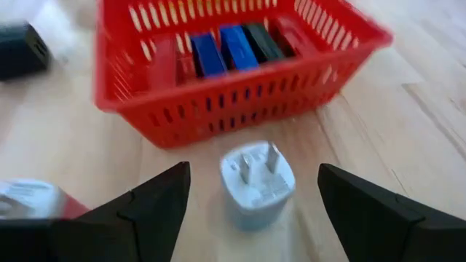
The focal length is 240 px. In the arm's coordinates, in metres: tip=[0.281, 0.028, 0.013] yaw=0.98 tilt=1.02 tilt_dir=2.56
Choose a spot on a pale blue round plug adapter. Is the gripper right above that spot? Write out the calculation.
Pale blue round plug adapter: pixel (255, 181)
Spot straight below the gripper: (255, 172)
Error right in the image ≈ 0.000 m
Error up in the image ≈ -0.006 m
Image right, in the arm's axes = (cos(yaw), sin(yaw)) = (cos(0.98), sin(0.98)) = (0.557, 0.830)
Image up, in the arm's axes = (-sin(yaw), cos(yaw)) = (-0.830, 0.557)
Move = error right × image right + error up × image up = 0.000 × (0.557, 0.830) + (-0.006) × (-0.830, 0.557) = (0.005, -0.003) m
Goal = tip + move = (0.281, 0.028) + (0.005, -0.003) = (0.286, 0.025) m
Length of the move = √(0.005² + (-0.003)²) = 0.006 m
Lined up (within 0.02 m)? 0.006 < 0.02, so yes
